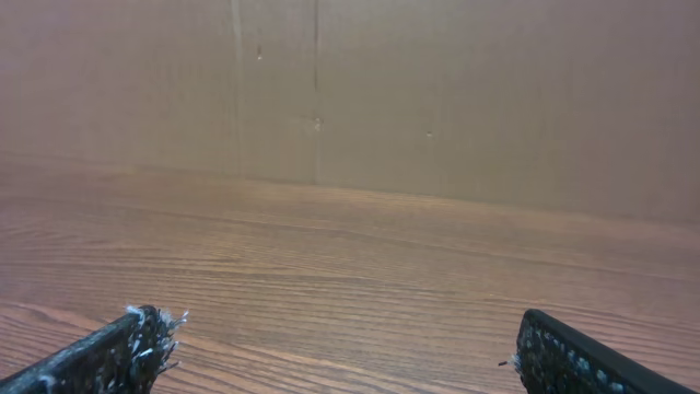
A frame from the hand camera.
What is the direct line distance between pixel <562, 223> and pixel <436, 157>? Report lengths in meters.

0.219

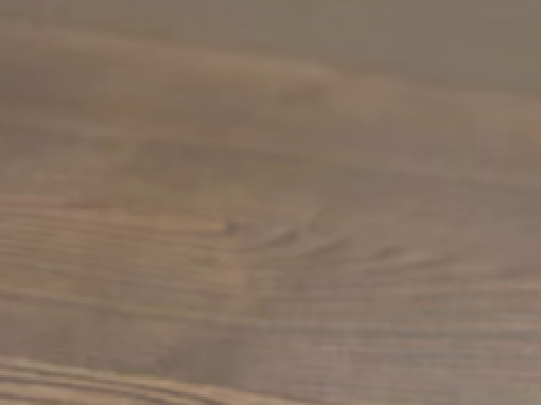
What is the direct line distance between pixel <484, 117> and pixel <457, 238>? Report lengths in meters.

0.176

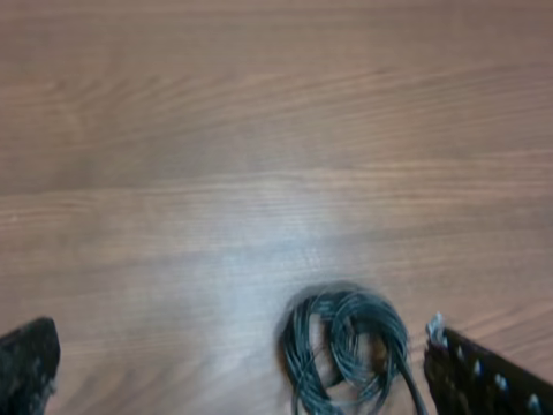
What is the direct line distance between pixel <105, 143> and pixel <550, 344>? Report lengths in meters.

0.469

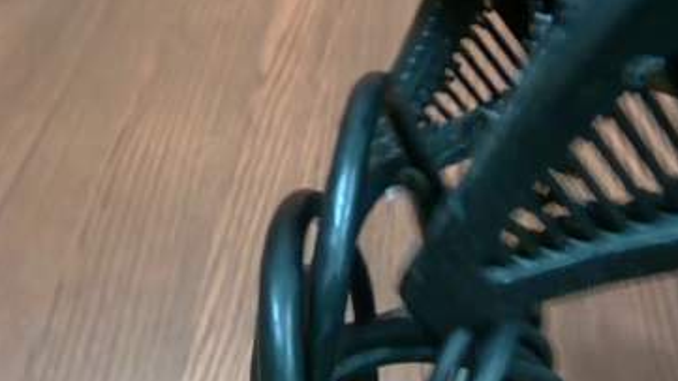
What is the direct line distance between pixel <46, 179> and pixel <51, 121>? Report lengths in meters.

0.077

